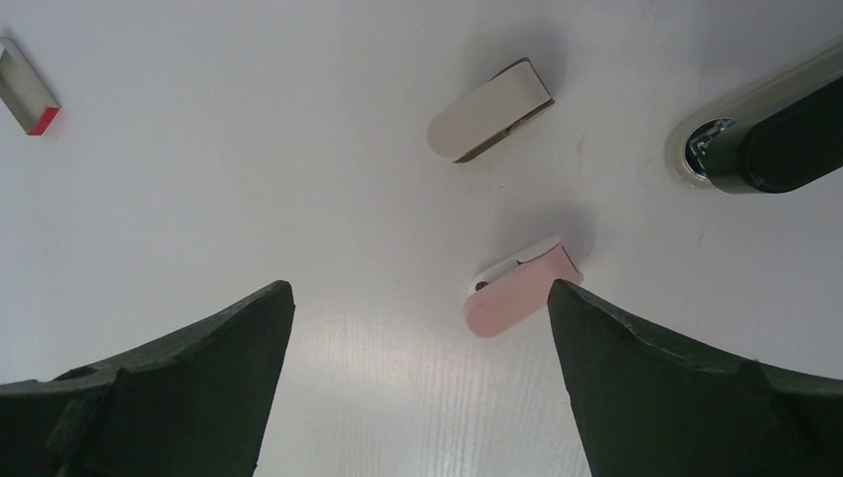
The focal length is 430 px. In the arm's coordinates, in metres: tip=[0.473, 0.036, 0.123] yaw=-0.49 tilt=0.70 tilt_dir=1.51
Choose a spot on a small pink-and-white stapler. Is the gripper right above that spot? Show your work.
Small pink-and-white stapler: at (510, 287)
Going straight down, the gripper lands at: (484, 220)
Error right in the picture ≈ 0.021 m
Error up in the picture ≈ -0.025 m
Picture right, in the arm's axes = (cos(yaw), sin(yaw)) = (cos(-0.49), sin(-0.49)) = (0.882, -0.471)
Picture up, in the arm's axes = (-sin(yaw), cos(yaw)) = (0.471, 0.882)
Move = error right × picture right + error up × picture up = 0.021 × (0.882, -0.471) + (-0.025) × (0.471, 0.882) = (0.007, -0.032) m
Goal = tip + move = (0.473, 0.036) + (0.007, -0.032) = (0.480, 0.004) m
Distance to move = √(0.007² + (-0.032)²) = 0.033 m
Lined up (within 0.02 m)? 0.033 ≥ 0.02, so no
